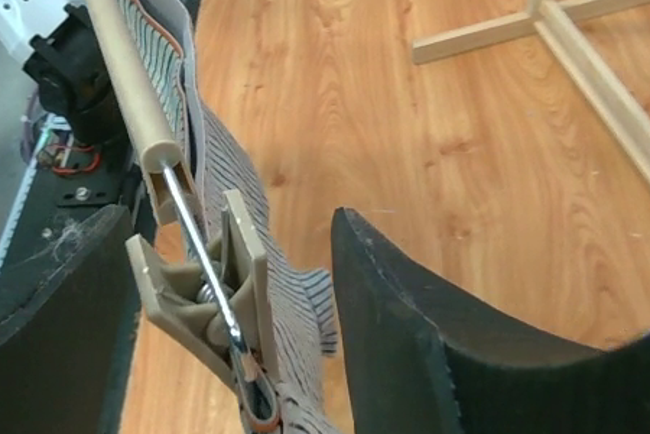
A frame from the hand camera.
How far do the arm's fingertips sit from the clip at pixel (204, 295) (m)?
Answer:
0.023 m
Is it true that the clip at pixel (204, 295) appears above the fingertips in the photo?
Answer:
no
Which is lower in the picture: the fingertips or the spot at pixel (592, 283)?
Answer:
the spot at pixel (592, 283)
